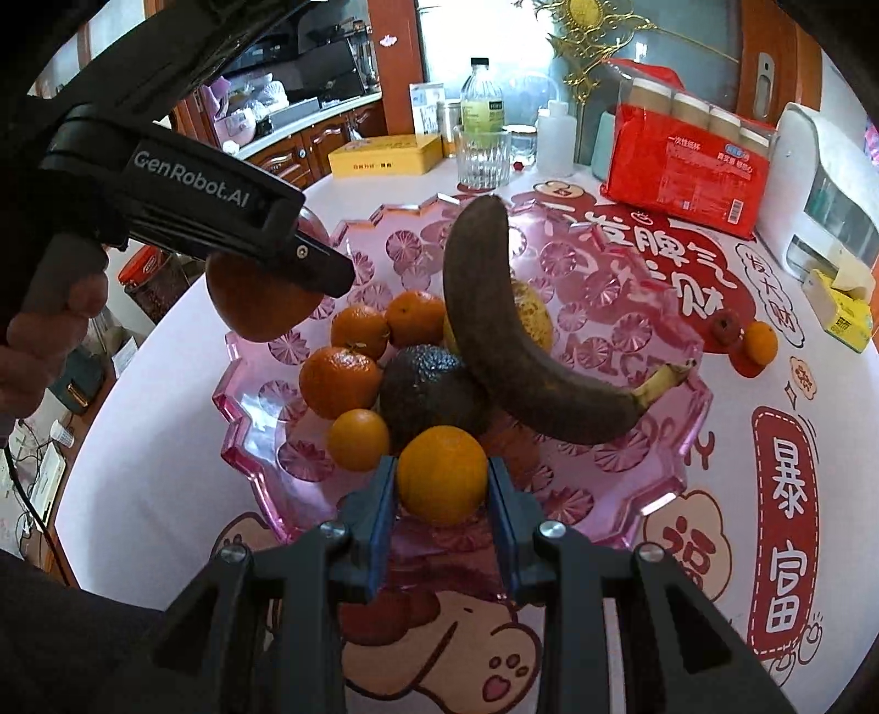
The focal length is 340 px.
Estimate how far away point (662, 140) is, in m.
0.280
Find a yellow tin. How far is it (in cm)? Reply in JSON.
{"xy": [385, 156], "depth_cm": 45.6}
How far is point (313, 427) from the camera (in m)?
0.173
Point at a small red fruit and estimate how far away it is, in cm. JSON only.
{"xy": [723, 327], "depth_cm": 22.2}
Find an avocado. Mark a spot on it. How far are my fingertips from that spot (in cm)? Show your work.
Where the fingertips would meet: pixel (443, 470), depth ≈ 12.9 cm
Avocado: pixel (429, 384), depth ≈ 16.0 cm
Ahead = object depth − fingertip depth = 16.0 − 12.9 = 3.1 cm
Right of the fingertips ≈ -0.6 cm
Down from the fingertips ≈ -3.3 cm
Total distance = √(ahead² + right² + down²) = √(3.1² + (-0.6)² + (-3.3)²) = 4.6 cm
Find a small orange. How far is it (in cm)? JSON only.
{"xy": [443, 475], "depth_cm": 10.7}
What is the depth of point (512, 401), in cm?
15.1
